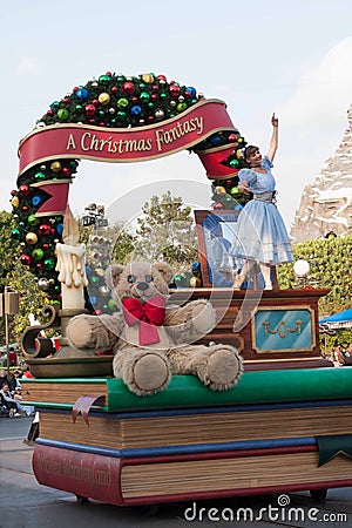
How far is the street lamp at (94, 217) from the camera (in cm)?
790.6
